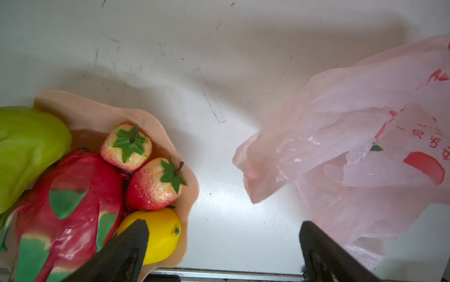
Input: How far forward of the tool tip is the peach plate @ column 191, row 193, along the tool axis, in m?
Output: 0.094
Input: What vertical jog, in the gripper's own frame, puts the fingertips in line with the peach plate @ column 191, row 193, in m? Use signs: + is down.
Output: +0.065
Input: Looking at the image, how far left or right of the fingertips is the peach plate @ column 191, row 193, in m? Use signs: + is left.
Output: +0.043
